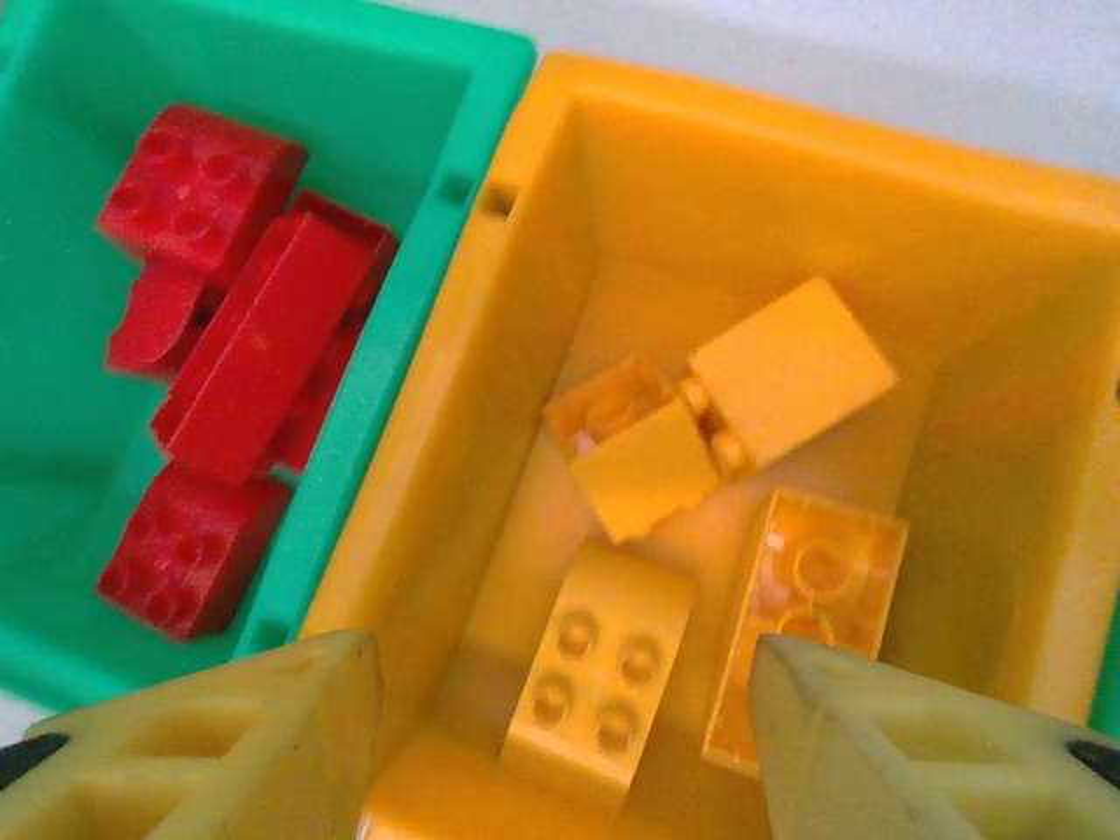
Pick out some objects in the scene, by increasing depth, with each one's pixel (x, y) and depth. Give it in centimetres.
- red toy brick: [226, 406], 15.5 cm
- yellow toy brick: [825, 571], 16.0 cm
- yellow toy brick: [777, 378], 16.0 cm
- green plastic bin: [401, 116], 16.2 cm
- yellow toy brick: [587, 707], 16.3 cm
- orange plastic bin: [620, 210], 16.5 cm
- yellow toy brick: [637, 454], 16.7 cm
- red toy brick: [198, 189], 17.1 cm
- red toy brick: [170, 307], 18.5 cm
- red toy brick: [191, 550], 18.5 cm

